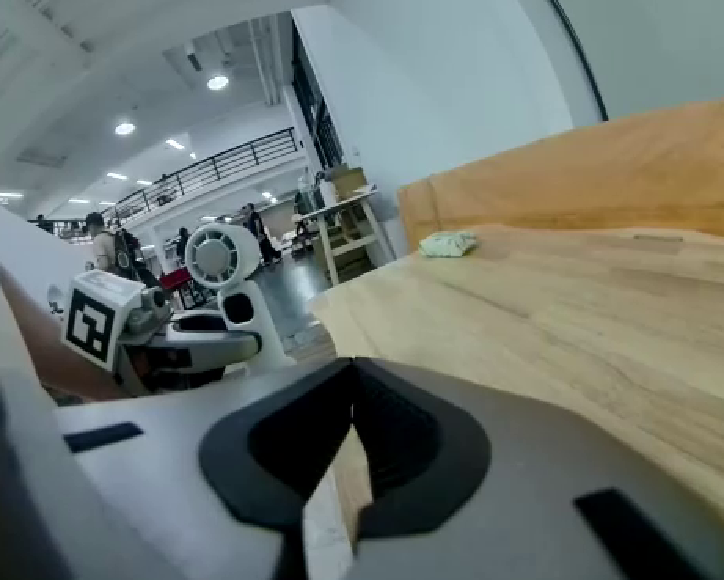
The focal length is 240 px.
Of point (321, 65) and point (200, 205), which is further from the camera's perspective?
point (200, 205)

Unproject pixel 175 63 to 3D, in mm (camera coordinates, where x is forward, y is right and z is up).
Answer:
(2592, -3794, 4300)

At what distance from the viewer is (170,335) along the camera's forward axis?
0.19m

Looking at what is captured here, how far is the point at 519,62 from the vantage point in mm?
431

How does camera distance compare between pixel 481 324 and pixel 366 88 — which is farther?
pixel 366 88

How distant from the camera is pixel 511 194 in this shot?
2.325ft

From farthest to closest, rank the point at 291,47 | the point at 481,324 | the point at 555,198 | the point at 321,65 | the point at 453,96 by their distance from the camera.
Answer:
the point at 291,47 > the point at 321,65 > the point at 453,96 > the point at 555,198 > the point at 481,324

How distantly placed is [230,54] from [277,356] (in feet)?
20.73

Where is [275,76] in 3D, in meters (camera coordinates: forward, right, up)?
(4.084, -2.110, 5.052)

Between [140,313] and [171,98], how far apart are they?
22.364 feet

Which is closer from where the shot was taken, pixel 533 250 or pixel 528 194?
pixel 533 250

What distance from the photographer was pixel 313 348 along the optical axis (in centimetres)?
153.2

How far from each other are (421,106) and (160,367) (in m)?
1.36

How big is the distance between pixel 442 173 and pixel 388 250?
786mm

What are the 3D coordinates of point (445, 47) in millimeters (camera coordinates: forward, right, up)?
(622, 350, 946)

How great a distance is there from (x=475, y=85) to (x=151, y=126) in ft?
22.48

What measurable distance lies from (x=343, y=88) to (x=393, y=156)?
0.98m

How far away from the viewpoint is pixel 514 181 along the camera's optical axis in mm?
670

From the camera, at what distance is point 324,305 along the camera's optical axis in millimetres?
727

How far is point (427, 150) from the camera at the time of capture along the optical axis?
1106mm

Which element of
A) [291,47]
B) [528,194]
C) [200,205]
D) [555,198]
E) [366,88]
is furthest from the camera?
[200,205]

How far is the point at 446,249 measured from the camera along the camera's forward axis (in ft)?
2.33

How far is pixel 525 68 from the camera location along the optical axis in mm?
428
